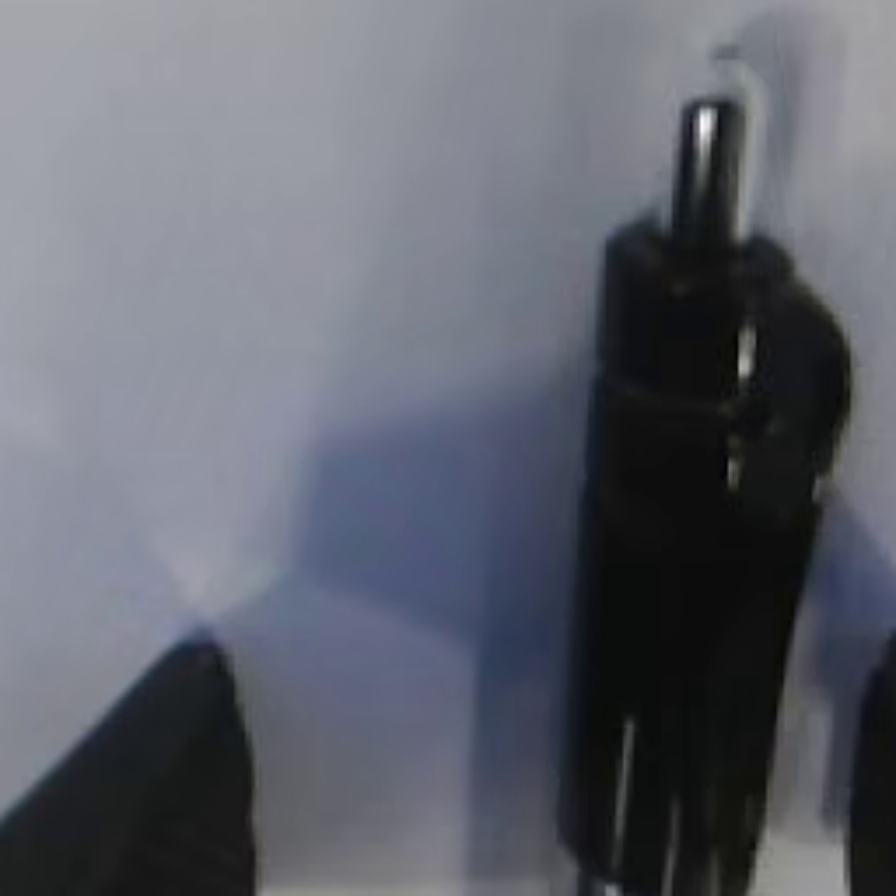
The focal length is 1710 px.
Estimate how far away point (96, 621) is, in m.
0.114
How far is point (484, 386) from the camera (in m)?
0.109
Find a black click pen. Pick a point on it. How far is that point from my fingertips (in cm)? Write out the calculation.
Where the fingertips would meet: pixel (540, 690), depth: about 12.1 cm
Black click pen: pixel (726, 369), depth: about 10.0 cm
Forward = object depth - fingertip depth = 10.0 - 12.1 = -2.1 cm
Right of the fingertips: about 1.1 cm
Down from the fingertips: about -2.3 cm
Straight-line distance = sqrt(forward^2 + right^2 + down^2) = sqrt((-2.1)^2 + 1.1^2 + (-2.3)^2) = 3.3 cm
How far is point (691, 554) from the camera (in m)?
0.104
